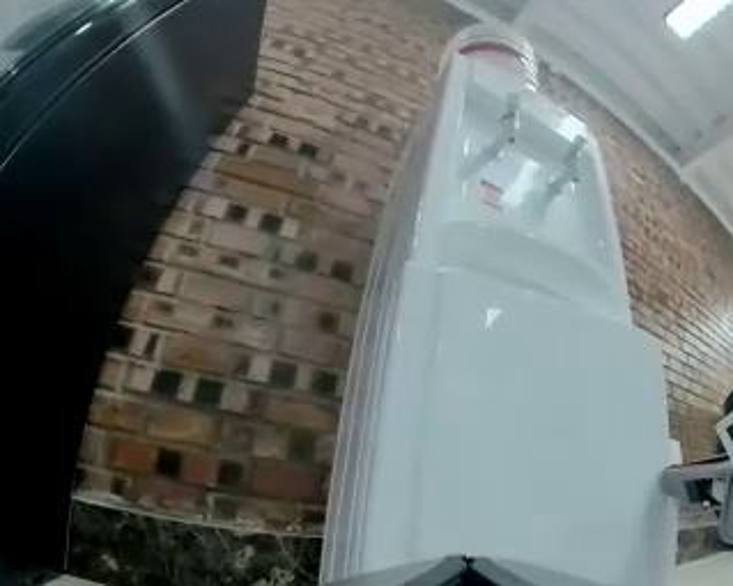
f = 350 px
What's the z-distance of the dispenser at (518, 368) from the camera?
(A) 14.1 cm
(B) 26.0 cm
B
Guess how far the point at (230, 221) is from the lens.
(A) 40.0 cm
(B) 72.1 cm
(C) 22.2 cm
B
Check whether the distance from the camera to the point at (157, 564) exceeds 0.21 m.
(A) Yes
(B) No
A
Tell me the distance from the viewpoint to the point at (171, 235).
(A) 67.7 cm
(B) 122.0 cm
A
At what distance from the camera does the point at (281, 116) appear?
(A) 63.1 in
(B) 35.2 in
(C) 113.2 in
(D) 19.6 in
B
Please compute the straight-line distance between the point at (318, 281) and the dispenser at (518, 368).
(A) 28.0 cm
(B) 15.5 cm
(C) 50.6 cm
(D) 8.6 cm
C
